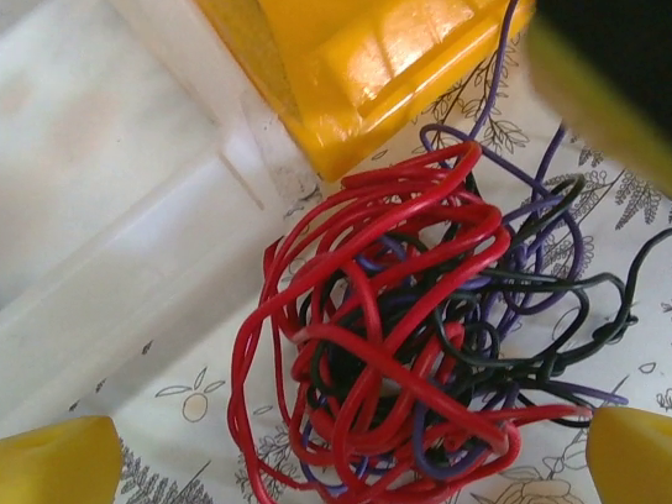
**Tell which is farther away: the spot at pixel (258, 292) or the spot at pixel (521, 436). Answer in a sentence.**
Of the pair the spot at pixel (258, 292) and the spot at pixel (521, 436), the one farther out is the spot at pixel (258, 292).

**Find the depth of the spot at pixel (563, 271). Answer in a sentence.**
The camera sees the spot at pixel (563, 271) at a depth of 133 mm.

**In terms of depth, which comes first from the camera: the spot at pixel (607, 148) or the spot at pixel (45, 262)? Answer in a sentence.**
Of the two, the spot at pixel (607, 148) and the spot at pixel (45, 262), the one nearest the camera is the spot at pixel (607, 148).

